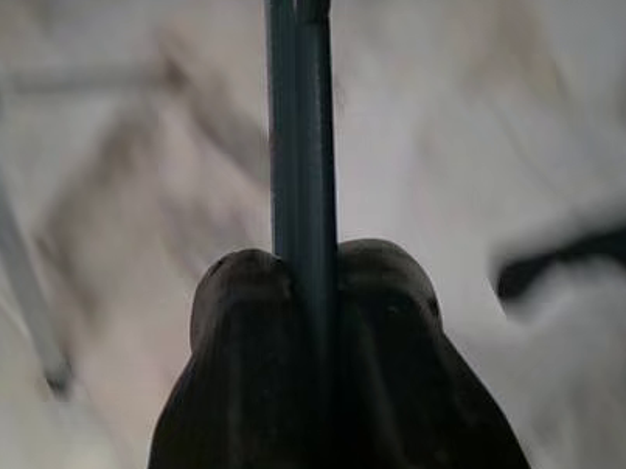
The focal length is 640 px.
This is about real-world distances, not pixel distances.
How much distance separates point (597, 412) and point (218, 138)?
55.2cm

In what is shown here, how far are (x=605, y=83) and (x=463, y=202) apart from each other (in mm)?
240

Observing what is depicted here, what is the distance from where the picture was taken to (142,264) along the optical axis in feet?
2.655

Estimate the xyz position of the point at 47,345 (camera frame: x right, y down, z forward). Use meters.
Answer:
(-0.345, 0.144, 0.794)

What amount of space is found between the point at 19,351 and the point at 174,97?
406 mm

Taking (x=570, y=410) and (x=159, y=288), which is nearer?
(x=570, y=410)

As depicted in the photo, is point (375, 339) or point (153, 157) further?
point (153, 157)

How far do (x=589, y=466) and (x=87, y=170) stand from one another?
710 millimetres

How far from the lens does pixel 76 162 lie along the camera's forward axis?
878 millimetres

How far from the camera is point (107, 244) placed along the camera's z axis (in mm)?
827

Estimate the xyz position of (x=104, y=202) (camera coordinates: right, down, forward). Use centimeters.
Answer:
(-28.8, -4.4, 84.9)

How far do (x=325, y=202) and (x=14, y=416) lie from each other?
825 mm

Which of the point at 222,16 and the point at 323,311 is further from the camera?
the point at 222,16

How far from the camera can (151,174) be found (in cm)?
85.1

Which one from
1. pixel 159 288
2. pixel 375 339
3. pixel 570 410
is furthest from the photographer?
pixel 159 288

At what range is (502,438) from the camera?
64 millimetres

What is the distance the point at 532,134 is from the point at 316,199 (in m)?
0.777

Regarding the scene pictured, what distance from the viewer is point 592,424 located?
0.661 metres

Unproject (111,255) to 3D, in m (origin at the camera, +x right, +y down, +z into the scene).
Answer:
(-0.269, 0.028, 0.821)

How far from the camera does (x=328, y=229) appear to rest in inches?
3.23

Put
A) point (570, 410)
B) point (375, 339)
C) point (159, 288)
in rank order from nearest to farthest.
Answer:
point (375, 339) → point (570, 410) → point (159, 288)

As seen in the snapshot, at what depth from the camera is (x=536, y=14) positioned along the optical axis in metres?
0.840

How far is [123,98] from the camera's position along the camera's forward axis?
2.949ft
